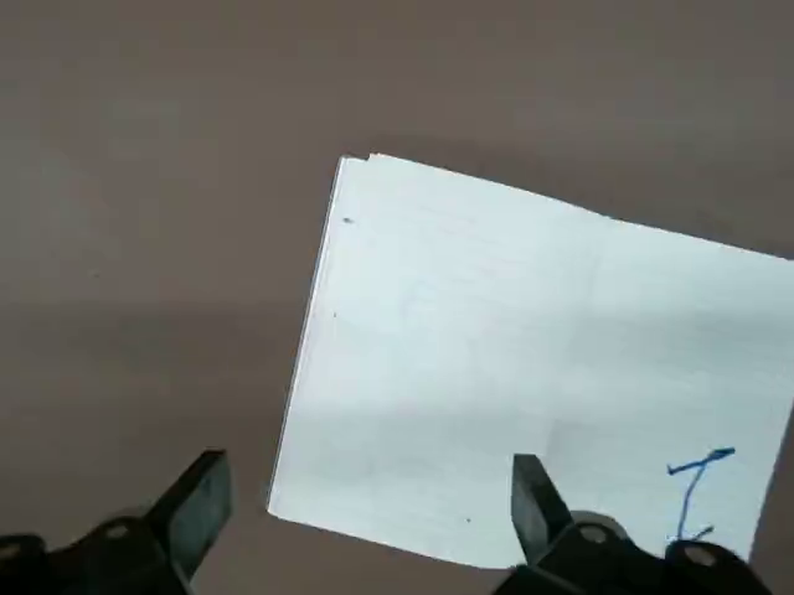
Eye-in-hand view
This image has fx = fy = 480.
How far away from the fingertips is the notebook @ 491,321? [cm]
The notebook @ 491,321 is located 13.6 centimetres from the end effector's fingertips.
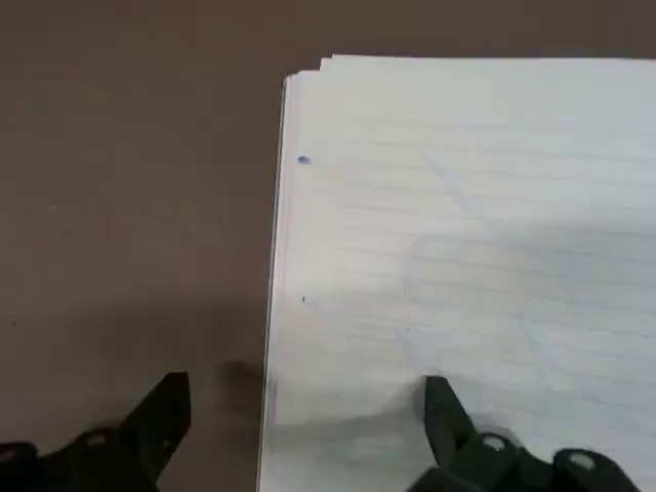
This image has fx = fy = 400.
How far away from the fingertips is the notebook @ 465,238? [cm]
The notebook @ 465,238 is located 8.1 centimetres from the end effector's fingertips.
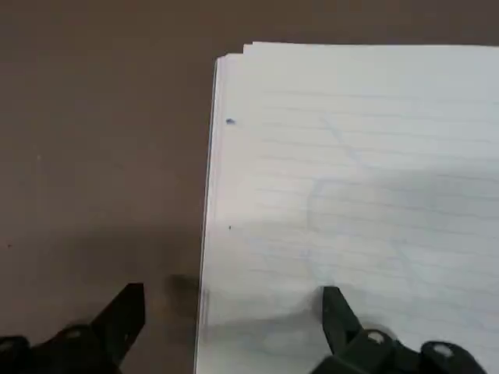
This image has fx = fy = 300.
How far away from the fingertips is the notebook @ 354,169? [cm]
The notebook @ 354,169 is located 8.5 centimetres from the end effector's fingertips.
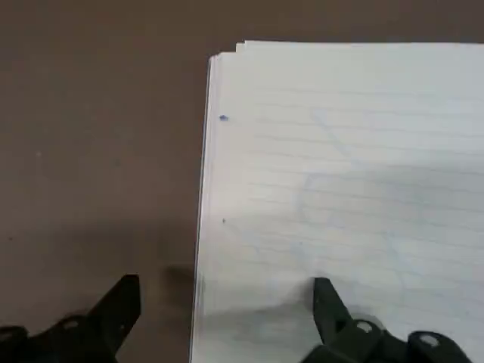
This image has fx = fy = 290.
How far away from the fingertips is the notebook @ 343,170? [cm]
The notebook @ 343,170 is located 8.2 centimetres from the end effector's fingertips.
